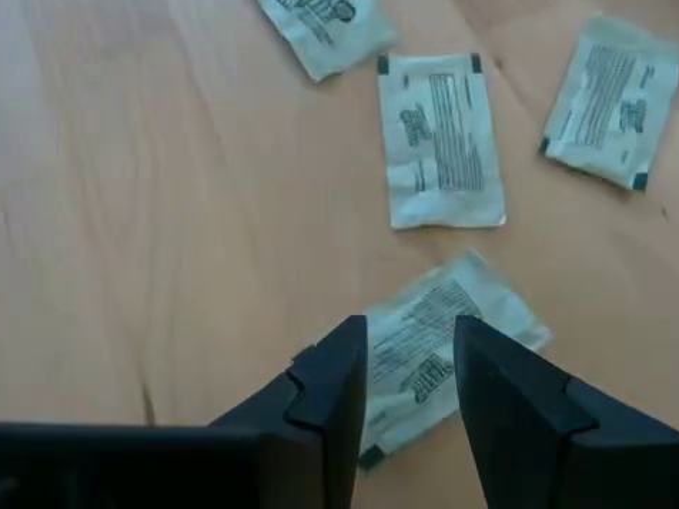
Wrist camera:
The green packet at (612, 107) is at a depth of 151 mm.
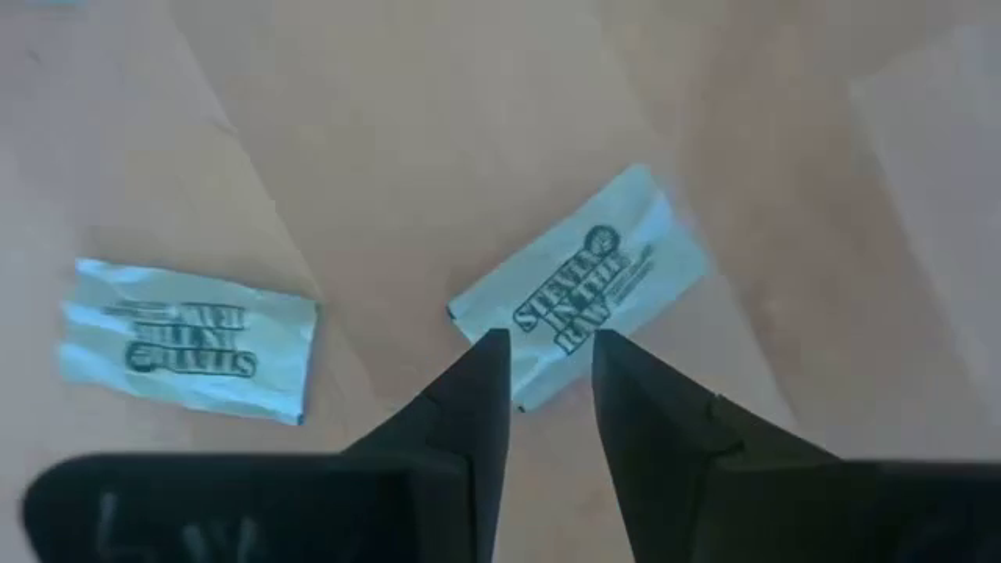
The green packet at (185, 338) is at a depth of 126 mm.
